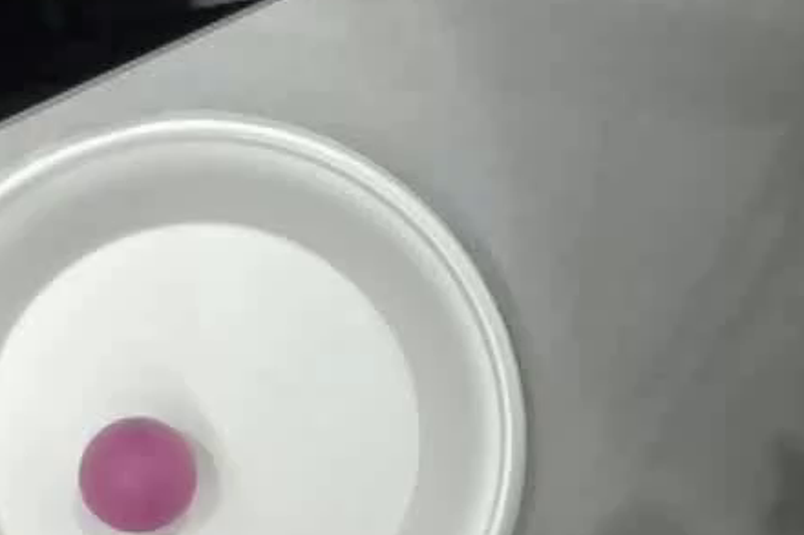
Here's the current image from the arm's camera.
| gripper opening for the purple ball | 38 mm |
| range the white plate at column 198, row 278 to the purple ball at column 141, row 457 | 70 mm |
